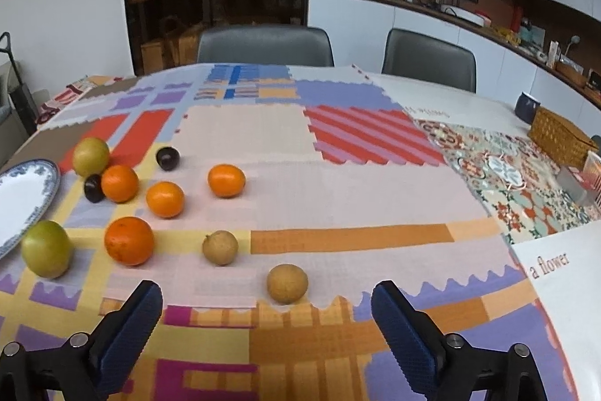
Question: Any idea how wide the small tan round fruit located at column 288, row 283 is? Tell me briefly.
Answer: Maybe 2.7 centimetres.

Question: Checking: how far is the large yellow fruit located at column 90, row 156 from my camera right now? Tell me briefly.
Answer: 26.2 centimetres or so.

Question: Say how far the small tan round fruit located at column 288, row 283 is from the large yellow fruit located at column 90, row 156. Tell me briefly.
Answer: I'd say 25.4 centimetres.

